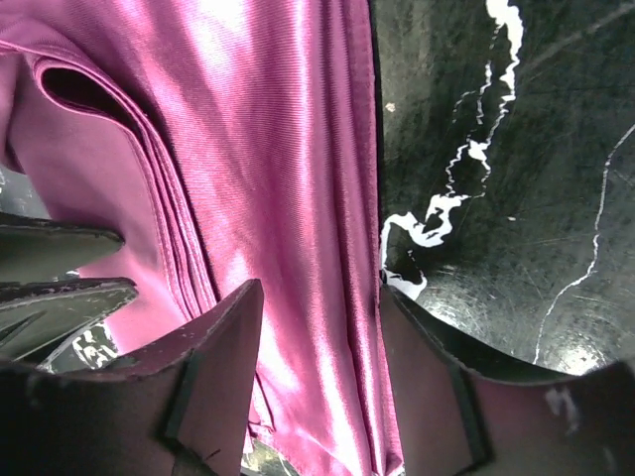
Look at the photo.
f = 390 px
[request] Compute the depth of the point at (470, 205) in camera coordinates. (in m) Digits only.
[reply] 0.121
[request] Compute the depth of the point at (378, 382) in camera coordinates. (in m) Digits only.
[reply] 0.167
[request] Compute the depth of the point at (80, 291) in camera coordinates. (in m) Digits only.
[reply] 0.155
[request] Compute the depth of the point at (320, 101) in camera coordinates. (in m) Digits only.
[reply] 0.115
